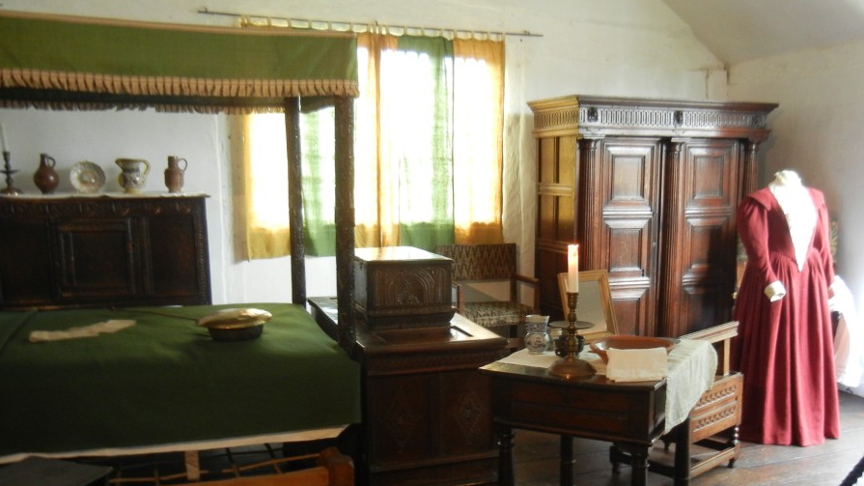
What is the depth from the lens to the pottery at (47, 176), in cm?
503.0
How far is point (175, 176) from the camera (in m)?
4.73
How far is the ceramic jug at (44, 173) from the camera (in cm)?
503.0
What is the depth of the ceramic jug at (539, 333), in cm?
297.0
